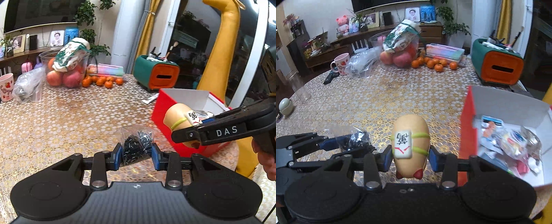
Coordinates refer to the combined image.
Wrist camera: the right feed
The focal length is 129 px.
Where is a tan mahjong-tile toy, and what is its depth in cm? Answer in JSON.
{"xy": [410, 143], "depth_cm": 12.2}
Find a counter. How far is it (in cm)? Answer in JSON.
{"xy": [397, 96], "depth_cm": 41.8}
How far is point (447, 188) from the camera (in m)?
0.053
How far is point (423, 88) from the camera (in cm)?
43.4
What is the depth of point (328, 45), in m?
1.717
